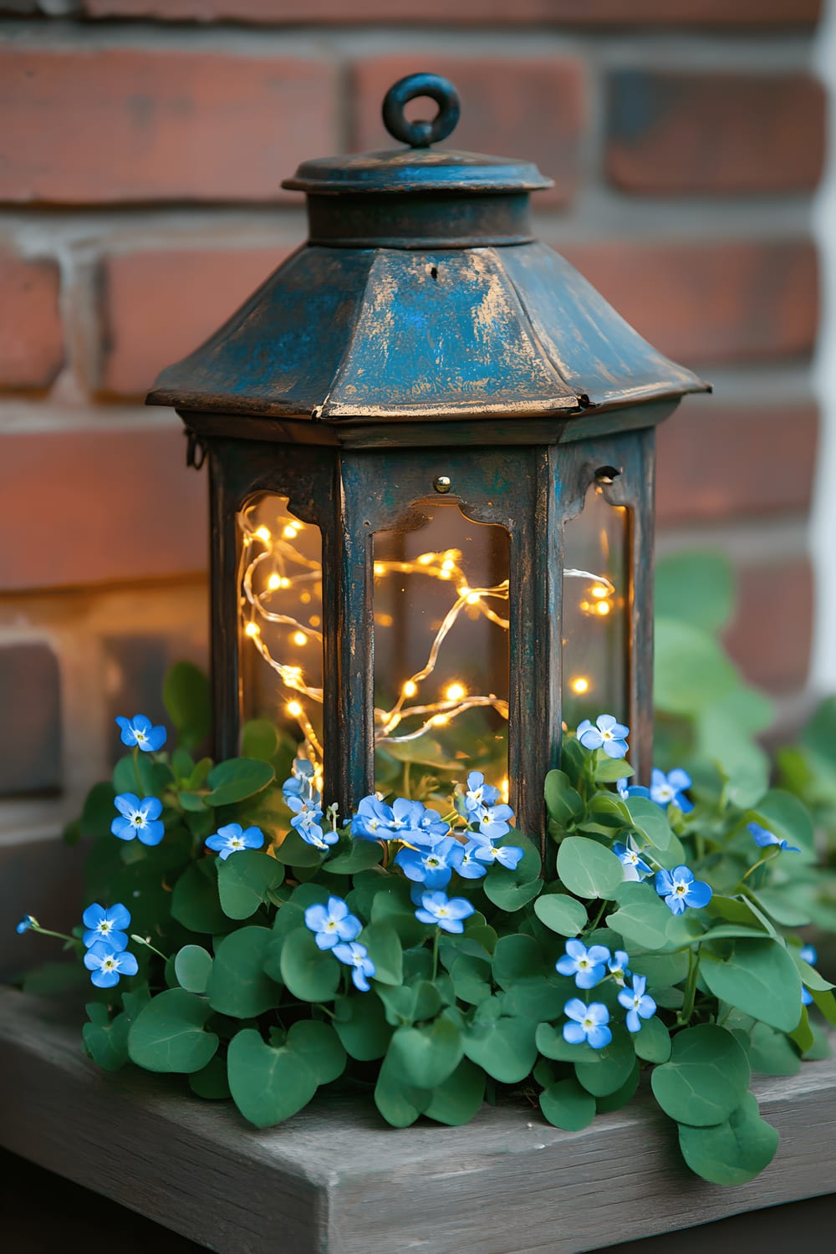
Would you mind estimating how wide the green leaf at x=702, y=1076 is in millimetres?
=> 41
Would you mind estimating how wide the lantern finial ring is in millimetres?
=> 33
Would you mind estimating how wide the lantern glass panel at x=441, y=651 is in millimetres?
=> 56
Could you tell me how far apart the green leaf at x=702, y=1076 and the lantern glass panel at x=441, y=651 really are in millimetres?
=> 216
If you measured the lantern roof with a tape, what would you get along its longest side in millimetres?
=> 225
